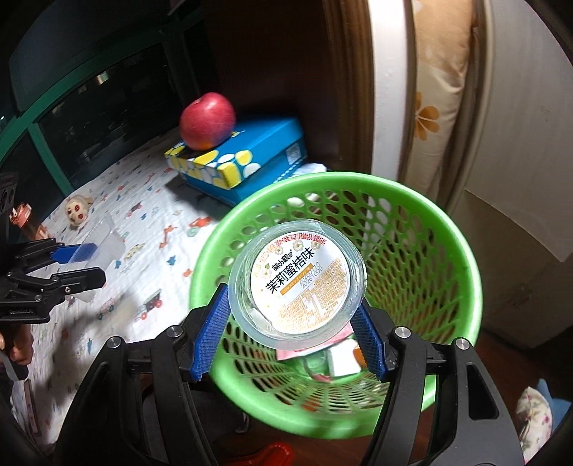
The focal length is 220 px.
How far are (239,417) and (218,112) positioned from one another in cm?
67.9

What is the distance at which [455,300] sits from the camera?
0.158 metres

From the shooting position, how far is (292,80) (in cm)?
27.5

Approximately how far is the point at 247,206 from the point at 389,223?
0.580ft

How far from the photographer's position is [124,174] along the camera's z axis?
0.593 metres

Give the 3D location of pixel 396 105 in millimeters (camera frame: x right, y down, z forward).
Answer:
(260, -301, 422)

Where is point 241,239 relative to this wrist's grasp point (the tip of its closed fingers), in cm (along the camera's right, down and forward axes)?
(-5.5, -2.7, 12.1)

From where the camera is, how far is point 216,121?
0.271 m

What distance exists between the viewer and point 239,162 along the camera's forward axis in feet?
0.867

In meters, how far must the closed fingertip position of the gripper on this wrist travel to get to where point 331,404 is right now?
0.123

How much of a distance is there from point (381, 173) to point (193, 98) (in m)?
0.779

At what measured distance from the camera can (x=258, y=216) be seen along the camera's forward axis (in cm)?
25.9

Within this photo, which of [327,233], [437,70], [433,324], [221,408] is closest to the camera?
[327,233]

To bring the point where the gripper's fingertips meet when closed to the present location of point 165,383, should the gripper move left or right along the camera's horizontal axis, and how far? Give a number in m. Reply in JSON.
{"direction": "left", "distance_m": 0.039}

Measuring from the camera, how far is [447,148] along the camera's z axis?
525 mm

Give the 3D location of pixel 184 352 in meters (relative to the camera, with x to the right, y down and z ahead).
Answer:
(-0.039, 0.045, 0.066)

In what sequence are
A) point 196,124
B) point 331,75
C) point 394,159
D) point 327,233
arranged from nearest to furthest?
point 327,233, point 331,75, point 196,124, point 394,159

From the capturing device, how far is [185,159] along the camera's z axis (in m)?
0.309

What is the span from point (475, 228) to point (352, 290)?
53.9cm

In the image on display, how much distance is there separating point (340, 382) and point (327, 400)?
151 millimetres

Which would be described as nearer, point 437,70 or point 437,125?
point 437,70

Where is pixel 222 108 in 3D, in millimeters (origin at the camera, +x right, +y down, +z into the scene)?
(-94, -176, 272)

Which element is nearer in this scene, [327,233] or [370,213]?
[327,233]

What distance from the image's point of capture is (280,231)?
12.4 centimetres

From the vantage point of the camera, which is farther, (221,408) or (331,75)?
(221,408)

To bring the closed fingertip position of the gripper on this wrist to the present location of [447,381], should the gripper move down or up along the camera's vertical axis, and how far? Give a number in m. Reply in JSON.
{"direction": "down", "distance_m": 0.018}

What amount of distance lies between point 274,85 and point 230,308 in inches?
13.39
